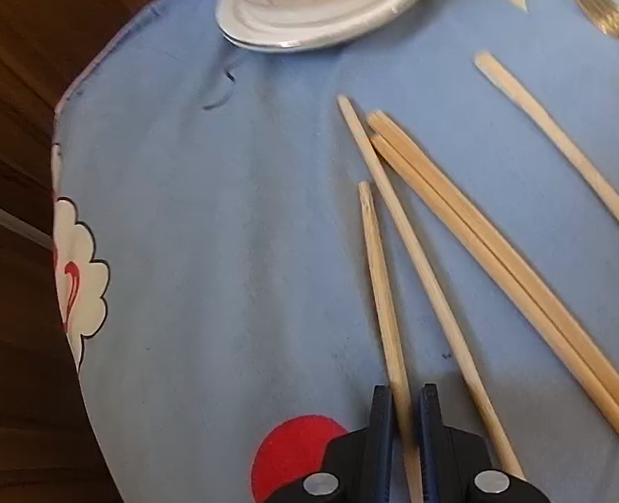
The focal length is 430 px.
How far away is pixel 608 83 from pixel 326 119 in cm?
11.7

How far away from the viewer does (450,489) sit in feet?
0.23

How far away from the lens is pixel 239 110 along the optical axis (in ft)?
0.57

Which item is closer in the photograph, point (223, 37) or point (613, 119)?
point (613, 119)

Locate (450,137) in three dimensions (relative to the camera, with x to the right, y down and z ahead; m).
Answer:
(0.049, -0.042, 0.145)

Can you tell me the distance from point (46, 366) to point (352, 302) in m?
0.37

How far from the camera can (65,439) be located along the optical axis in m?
0.32

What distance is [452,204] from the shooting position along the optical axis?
0.13 meters

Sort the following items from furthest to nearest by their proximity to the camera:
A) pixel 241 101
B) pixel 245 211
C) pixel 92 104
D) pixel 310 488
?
1. pixel 92 104
2. pixel 241 101
3. pixel 245 211
4. pixel 310 488

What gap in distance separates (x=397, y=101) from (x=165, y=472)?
0.16 meters

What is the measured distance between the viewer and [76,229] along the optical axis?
0.18 meters

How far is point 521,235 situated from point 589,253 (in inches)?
0.94

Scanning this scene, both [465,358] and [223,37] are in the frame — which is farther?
[223,37]

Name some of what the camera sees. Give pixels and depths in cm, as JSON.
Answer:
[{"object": "blue cloth", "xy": [212, 205], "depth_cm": 15.8}, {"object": "thin wooden chopstick", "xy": [383, 288], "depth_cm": 12.9}]

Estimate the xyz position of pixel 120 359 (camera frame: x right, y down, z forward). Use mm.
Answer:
(-75, 39, 152)

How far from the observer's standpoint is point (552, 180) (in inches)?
5.03

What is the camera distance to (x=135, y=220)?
6.68 inches

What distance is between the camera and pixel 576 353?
0.11 meters
